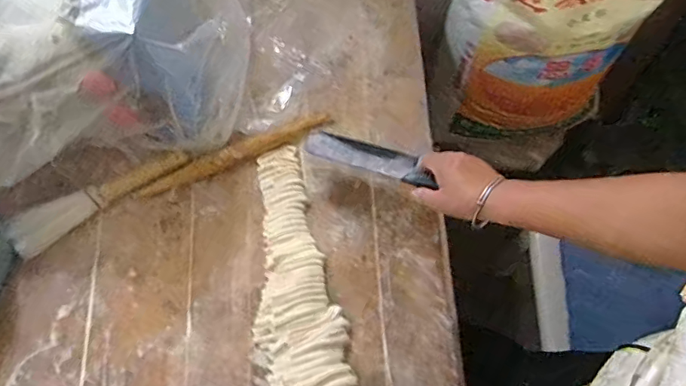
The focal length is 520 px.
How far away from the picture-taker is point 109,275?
708 millimetres

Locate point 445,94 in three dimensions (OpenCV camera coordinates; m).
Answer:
(0.213, -0.204, 1.079)

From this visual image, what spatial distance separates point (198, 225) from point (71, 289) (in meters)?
0.19

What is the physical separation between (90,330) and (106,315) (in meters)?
0.03

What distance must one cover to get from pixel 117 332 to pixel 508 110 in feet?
2.62

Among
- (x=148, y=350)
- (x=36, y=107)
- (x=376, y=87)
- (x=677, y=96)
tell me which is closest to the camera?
(x=36, y=107)

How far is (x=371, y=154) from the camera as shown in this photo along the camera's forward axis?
27.46 inches

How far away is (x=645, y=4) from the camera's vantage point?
84.7cm

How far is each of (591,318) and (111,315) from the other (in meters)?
0.73

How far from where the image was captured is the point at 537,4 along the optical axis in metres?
0.81

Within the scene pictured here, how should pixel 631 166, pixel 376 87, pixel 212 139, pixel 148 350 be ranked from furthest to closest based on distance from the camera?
pixel 631 166 → pixel 376 87 → pixel 212 139 → pixel 148 350

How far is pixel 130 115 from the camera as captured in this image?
639 millimetres

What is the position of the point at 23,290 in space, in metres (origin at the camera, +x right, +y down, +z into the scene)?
(-0.440, 0.134, 0.718)

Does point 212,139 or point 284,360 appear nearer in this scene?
point 284,360

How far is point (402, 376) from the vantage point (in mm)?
663

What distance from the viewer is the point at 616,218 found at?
0.47 meters

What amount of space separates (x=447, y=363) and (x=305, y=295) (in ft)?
0.67

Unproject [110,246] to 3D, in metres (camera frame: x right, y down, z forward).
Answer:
(-0.321, 0.074, 0.719)

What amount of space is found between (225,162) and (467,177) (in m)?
0.36

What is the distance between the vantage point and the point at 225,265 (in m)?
0.72

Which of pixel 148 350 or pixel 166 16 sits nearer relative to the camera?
pixel 166 16

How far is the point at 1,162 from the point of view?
65.7cm
